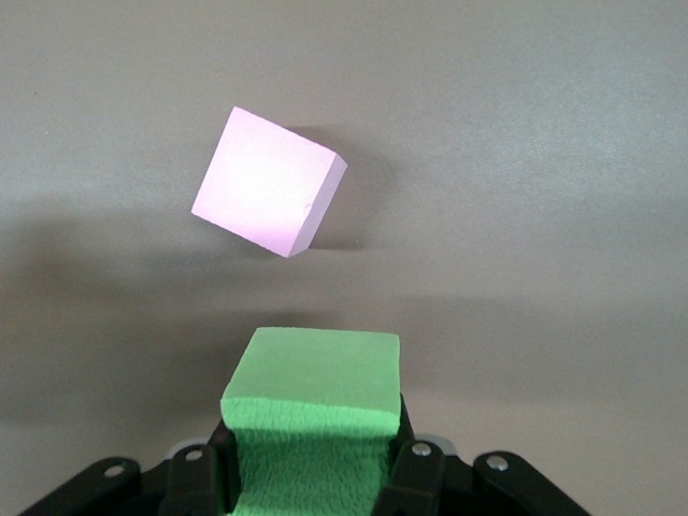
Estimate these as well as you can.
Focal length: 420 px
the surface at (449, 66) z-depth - 10.0 inches
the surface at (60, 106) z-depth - 11.2 inches
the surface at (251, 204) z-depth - 8.5 inches
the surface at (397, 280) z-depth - 10.8 inches
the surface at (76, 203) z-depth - 11.5 inches
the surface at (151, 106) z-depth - 10.9 inches
